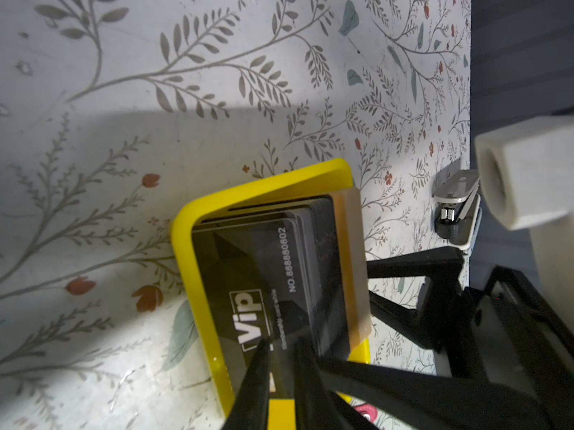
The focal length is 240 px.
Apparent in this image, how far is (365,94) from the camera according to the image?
0.207 m

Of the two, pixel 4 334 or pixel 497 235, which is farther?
pixel 497 235

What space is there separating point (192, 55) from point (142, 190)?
2.41 inches

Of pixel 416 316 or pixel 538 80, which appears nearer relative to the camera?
pixel 416 316

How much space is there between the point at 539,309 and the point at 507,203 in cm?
5.1

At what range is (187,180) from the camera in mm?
110

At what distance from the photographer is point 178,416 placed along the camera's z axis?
0.113m

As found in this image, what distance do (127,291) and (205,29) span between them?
0.373 ft

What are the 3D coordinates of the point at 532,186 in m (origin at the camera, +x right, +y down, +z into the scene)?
(0.076, -0.008, 0.077)

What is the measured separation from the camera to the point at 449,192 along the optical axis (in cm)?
33.6

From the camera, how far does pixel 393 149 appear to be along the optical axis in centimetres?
25.1

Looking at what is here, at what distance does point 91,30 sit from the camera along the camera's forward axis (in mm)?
83

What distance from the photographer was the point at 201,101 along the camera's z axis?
0.112 meters

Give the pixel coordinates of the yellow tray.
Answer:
(186, 268)

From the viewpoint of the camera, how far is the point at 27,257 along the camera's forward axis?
0.076 meters

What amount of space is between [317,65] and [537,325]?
16.9 centimetres

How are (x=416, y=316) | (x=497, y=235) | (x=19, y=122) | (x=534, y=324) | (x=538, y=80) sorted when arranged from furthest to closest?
(x=497, y=235) > (x=538, y=80) > (x=416, y=316) > (x=534, y=324) > (x=19, y=122)

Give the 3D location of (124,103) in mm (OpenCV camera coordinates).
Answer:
(-63, -40, 91)
